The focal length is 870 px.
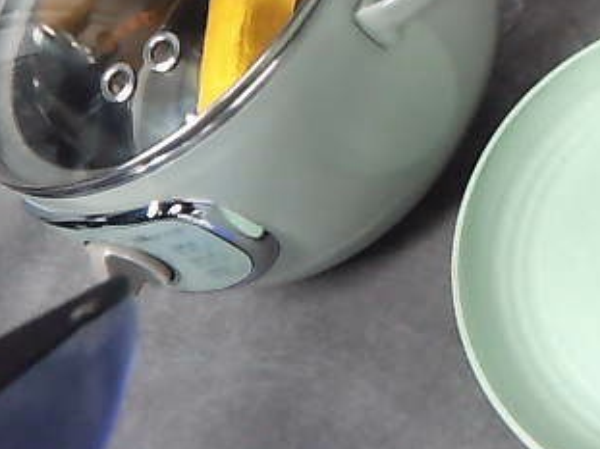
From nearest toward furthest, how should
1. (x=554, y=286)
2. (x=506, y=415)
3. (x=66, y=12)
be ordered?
1. (x=506, y=415)
2. (x=554, y=286)
3. (x=66, y=12)

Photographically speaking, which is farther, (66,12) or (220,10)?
(66,12)

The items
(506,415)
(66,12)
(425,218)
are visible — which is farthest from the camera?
(66,12)

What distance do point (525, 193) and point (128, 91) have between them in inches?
8.53

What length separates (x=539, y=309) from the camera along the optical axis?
360 millimetres

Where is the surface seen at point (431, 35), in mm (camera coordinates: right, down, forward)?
(53, -77, 346)

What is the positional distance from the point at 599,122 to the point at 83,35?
26.6cm

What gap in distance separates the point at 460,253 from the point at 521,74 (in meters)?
0.104

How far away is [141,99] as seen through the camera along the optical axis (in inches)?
18.35

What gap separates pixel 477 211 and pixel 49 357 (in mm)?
287

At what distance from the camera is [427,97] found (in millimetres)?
361

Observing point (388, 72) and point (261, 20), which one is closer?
point (388, 72)

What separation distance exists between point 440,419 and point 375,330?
0.055 m

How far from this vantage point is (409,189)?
1.262 feet

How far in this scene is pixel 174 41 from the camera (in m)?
0.474

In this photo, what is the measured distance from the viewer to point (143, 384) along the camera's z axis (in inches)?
19.29

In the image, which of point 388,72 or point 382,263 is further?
point 382,263

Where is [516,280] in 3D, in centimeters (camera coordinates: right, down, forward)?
(9.2, 2.4, 36.8)

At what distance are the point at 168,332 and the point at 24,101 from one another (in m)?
0.145

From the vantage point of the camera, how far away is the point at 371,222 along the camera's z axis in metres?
0.386

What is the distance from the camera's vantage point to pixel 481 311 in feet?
1.185

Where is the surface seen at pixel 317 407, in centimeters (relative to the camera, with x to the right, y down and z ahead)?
(0.9, 8.4, 41.7)

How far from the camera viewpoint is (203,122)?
321 millimetres
